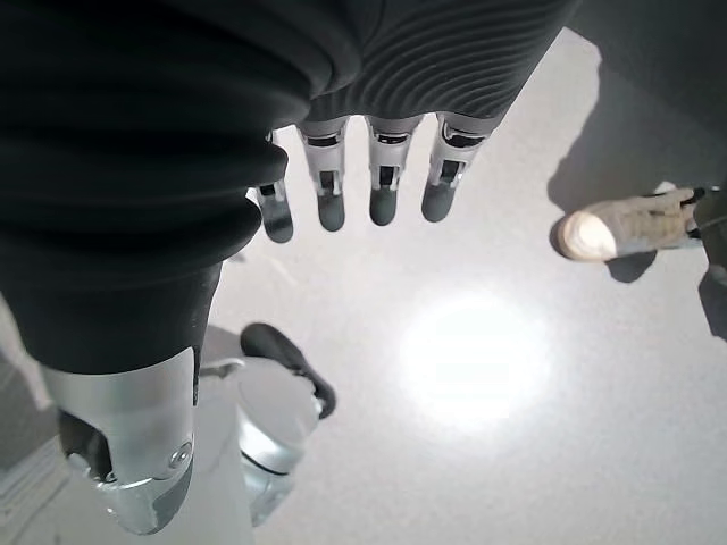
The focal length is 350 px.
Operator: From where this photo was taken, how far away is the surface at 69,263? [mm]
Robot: 48 mm
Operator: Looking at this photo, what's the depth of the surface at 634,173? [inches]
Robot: 26 in
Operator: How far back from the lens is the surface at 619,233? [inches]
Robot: 23 in
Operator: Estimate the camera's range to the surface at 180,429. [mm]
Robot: 75 mm
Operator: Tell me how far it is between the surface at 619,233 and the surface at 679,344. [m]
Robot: 0.26 m
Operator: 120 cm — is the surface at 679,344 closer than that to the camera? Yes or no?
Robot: Yes
